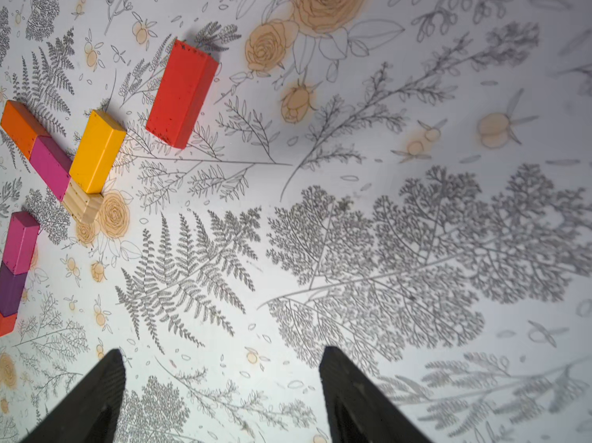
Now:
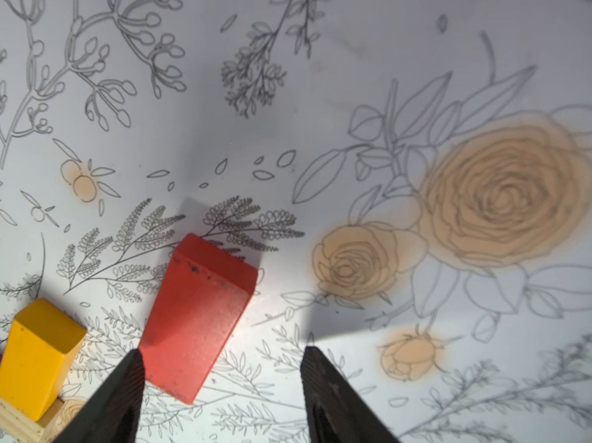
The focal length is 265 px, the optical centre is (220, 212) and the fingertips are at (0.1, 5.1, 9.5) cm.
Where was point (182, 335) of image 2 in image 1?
[173, 94]
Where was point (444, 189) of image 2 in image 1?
out of view
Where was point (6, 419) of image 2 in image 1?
[70, 197]
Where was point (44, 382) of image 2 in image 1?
[98, 154]
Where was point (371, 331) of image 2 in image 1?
[275, 90]
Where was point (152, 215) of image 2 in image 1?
[171, 43]
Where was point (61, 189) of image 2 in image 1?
[130, 39]
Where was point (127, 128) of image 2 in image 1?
out of view
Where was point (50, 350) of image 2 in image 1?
[106, 126]
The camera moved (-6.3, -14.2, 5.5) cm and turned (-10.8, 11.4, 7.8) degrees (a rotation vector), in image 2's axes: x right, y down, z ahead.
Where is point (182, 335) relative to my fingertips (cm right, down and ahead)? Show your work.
Same point in image 1: (173, 94)
Lens distortion: small
Corrected for the turn = (173, 94) rotated by (10.8, -11.4, -7.8) degrees = (84, 30)
Parallax in y = 30 − 335 = -305 px
Pixels from centre = 30 − 212 = -182 px
Depth = (focal length × move down − pixels from centre × move ahead) ÷ parallax = (265 × (-14.2) − (-182) × 5.5) ÷ (-305) = (-3763 − (-1001)) ÷ (-305) = -2762 ÷ (-305) = 9.1 cm
Right of the camera ≈ -1.3 cm
Down from the camera ≈ 3.9 cm
From the fingertips = (right, down, depth) − fingertips = (-1.3, 3.9, 9.1) − (0.1, 5.1, 9.5) = (-1.4, -1.2, -0.4) cm
Would the fingertips close on that exact spot? maybe
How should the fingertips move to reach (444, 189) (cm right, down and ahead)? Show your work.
Same point in image 1: out of view, so can't triangulate
Estimated depth ≈ 7.7 cm
Right of the camera = (x − centre x) × depth ÷ focal length = (444 − 220) × 7.7 ÷ 265 = 6.5 cm
Down from the camera = (y − centre y) × depth ÷ focal length = (189 − 212) × 7.7 ÷ 265 = -0.7 cm
From the fingertips = (right, down, depth) − fingertips = (6.5, -0.7, 7.7) − (0.1, 5.1, 9.5) = (6.4, -5.8, -1.8) cm
Would the fingertips close on that exact spot? no
